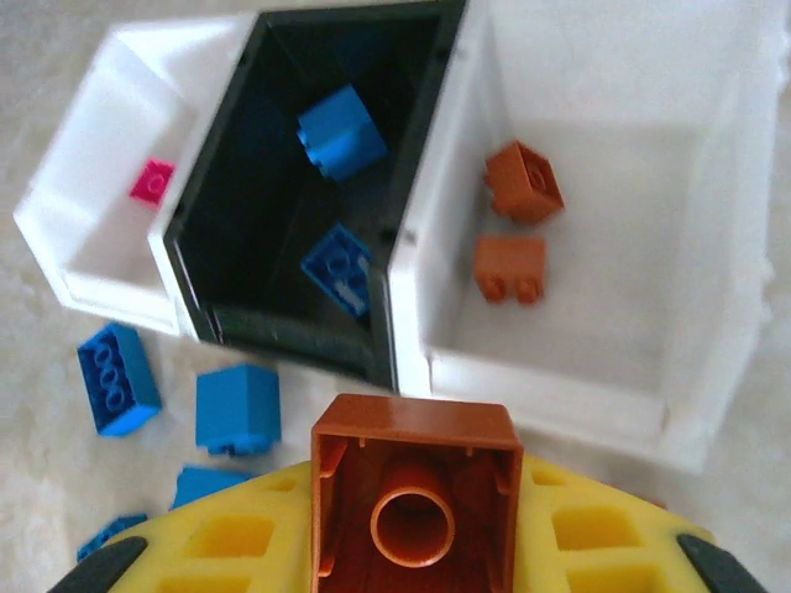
Prompt: If crop_x is updated from the blue brick at x=237, y=414's center x to the blue lego at x=116, y=371's center x, does the crop move toward the left or right?
Response: left

Prompt: If the wrist camera were rolled a half turn about its viewing axis before the shot, which side of the blue brick at x=237, y=414 would the blue lego at x=116, y=371 appear on, right or left?
Response: right

